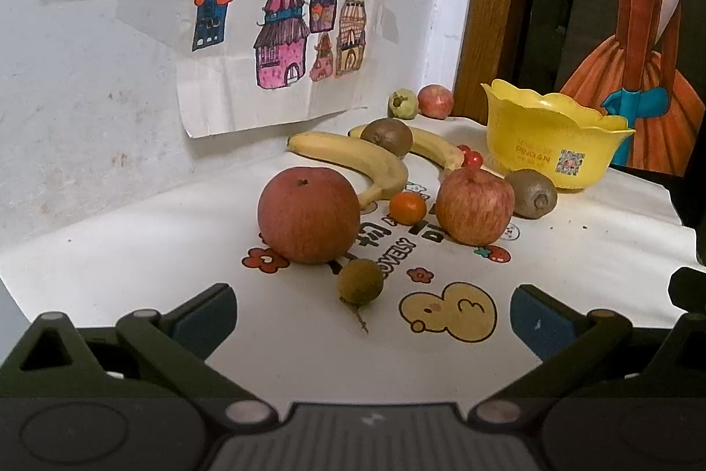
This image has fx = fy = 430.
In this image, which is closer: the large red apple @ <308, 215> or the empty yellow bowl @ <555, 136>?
The large red apple.
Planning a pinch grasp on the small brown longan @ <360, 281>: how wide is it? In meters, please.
0.03 meters.
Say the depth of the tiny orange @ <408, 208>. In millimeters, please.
357 millimeters.
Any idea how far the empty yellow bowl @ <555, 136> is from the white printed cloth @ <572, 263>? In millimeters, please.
166 millimeters.
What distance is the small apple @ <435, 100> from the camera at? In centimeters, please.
75 centimeters.
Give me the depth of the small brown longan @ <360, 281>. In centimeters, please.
24 centimeters.
